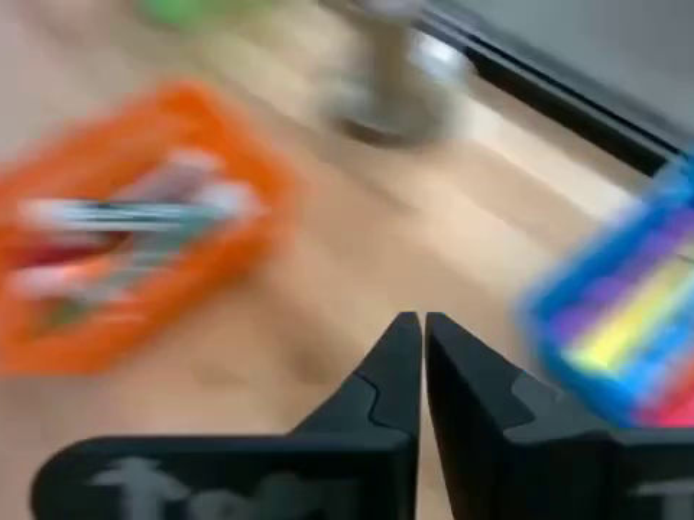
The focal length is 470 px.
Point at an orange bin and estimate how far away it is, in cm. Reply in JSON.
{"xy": [113, 150], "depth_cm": 27.2}
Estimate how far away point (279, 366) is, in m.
0.25
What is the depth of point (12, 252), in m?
0.26
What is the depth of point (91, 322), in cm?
21.8
